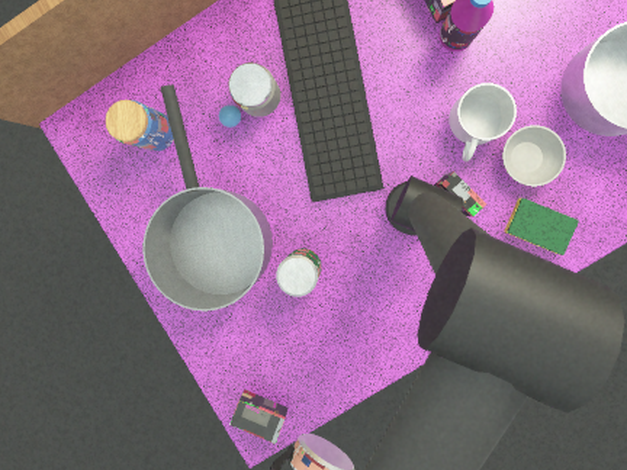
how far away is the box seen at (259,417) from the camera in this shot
91.1 centimeters
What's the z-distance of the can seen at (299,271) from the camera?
81.7 centimeters
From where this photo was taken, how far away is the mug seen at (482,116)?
89.6 centimeters
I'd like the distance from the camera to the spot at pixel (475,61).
89.4 centimeters
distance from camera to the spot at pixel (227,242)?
94.2 centimeters
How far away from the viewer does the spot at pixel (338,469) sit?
67.4 centimeters
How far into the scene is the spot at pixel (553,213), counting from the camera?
87.9 centimeters
